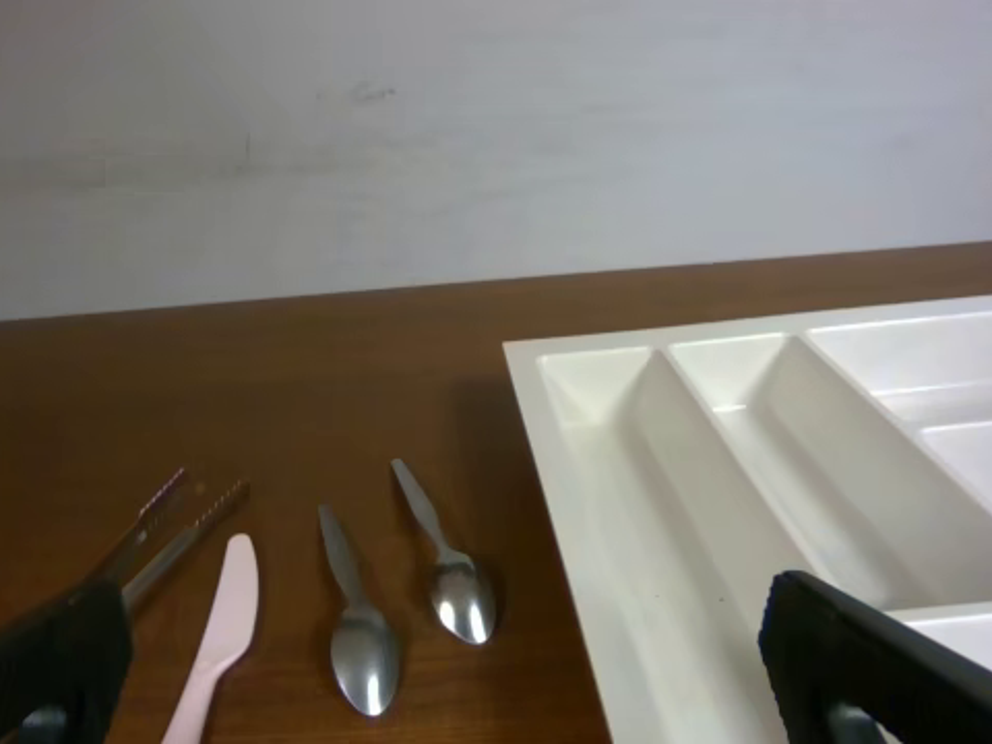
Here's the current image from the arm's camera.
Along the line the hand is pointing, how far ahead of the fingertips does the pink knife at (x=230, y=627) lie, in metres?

About 0.150 m along the axis.

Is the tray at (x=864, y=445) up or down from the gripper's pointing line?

For pointing at the tray at (x=864, y=445), the required vertical shift in the gripper's frame is down.

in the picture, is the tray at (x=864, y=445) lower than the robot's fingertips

No.

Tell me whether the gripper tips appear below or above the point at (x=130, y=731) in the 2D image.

In the 2D image, the gripper tips are above the point at (x=130, y=731).

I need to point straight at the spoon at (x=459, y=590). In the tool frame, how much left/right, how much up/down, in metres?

It's 0.004 m to the right and 0.145 m down in the gripper's frame.

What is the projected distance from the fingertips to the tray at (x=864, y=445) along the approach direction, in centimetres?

About 21.4 cm.

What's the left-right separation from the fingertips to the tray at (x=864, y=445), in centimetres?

Around 20.8 cm to the right.

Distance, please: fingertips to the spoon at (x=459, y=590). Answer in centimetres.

I estimate 21.2 cm.

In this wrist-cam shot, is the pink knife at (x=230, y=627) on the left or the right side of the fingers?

Left, no doubt.

